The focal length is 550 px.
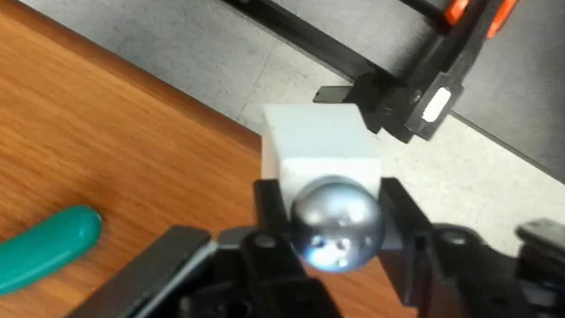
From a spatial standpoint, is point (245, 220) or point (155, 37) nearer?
point (245, 220)

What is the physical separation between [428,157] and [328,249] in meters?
0.984

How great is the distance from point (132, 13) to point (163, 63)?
0.105 metres

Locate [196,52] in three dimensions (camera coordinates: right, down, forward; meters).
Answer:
(-0.156, -0.193, 0.992)

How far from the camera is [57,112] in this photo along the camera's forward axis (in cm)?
26.4

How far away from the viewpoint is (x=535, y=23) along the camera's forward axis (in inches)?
12.93

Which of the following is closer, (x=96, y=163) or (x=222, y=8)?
(x=96, y=163)

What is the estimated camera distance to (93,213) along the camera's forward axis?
0.258m

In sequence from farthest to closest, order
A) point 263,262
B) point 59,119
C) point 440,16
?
point 440,16 > point 59,119 > point 263,262

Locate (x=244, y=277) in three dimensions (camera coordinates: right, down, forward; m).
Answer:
(-0.008, 0.025, 0.115)

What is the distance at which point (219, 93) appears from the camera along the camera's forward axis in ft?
3.302

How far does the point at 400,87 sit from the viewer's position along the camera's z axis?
34.1 centimetres

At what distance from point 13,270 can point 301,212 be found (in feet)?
0.548

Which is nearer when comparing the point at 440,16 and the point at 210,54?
the point at 440,16

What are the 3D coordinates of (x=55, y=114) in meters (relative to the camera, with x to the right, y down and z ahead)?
(-0.112, -0.022, 0.264)

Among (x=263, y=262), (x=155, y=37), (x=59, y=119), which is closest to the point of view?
(x=263, y=262)

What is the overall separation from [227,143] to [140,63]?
76.5 centimetres

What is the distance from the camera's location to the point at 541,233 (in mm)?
129

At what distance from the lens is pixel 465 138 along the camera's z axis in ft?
3.532

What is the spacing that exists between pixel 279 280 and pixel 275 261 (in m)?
0.010

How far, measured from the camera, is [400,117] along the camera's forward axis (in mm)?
315

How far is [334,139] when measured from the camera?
0.172 meters

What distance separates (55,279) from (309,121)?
17.3cm
